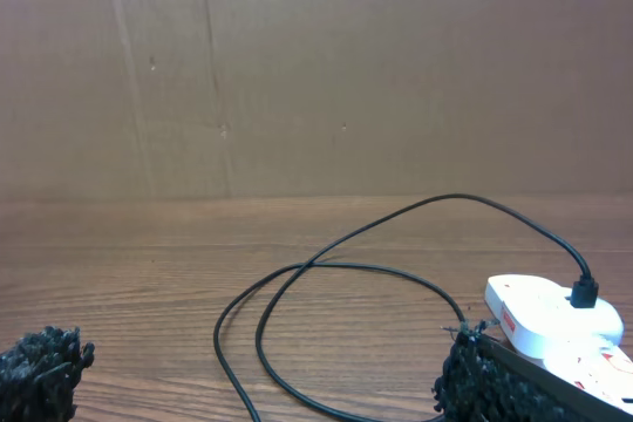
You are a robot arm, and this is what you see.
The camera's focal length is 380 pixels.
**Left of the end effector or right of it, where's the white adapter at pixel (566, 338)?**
Right.

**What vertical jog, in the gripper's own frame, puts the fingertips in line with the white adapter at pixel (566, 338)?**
4.8 inches down.

